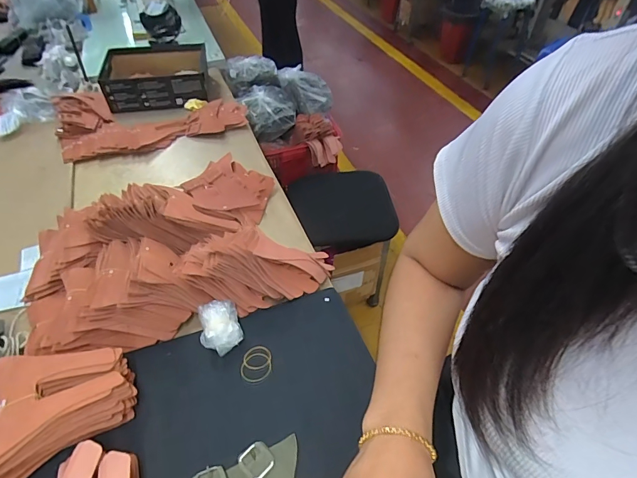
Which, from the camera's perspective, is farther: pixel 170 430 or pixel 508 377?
pixel 170 430

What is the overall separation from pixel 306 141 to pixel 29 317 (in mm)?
1030

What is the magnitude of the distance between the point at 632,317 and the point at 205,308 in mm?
606

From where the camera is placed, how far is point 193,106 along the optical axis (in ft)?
4.265

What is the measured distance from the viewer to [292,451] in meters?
0.556

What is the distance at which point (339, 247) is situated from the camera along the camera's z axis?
127.8 cm

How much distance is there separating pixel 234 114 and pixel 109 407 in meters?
0.955

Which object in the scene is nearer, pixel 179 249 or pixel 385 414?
pixel 385 414

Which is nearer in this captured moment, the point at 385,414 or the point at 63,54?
the point at 385,414

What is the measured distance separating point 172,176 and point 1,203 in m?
0.433

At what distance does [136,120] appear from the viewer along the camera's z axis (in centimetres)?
131.5

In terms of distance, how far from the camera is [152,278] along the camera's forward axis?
0.659 meters

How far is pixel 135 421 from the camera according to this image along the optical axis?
1.927 feet

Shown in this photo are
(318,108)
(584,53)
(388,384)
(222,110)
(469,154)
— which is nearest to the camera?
(584,53)

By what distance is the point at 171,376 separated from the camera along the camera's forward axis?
0.630 metres

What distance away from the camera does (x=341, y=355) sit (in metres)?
0.684

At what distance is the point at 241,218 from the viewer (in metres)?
0.933

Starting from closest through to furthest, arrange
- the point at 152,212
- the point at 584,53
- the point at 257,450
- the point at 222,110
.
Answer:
the point at 584,53 < the point at 257,450 < the point at 152,212 < the point at 222,110

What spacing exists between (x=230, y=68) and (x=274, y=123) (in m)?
0.321

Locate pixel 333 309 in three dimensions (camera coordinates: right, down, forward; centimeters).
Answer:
(2.6, 13.4, 73.3)

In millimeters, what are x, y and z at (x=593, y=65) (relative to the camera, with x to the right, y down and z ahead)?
(136, -85, 204)

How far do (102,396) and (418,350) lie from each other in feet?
1.532

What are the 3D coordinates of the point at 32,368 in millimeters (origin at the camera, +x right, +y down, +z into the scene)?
(-426, 193, 563)
